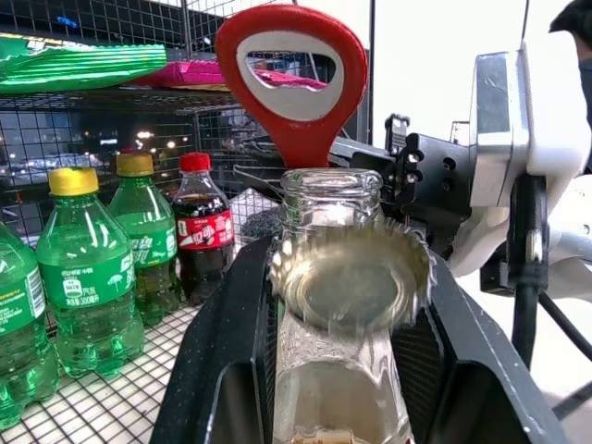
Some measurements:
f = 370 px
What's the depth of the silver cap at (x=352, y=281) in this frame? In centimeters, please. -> It's 7.5 cm away.
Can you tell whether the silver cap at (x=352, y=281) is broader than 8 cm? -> No
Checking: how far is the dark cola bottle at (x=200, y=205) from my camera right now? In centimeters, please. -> Close to 36.3 cm.
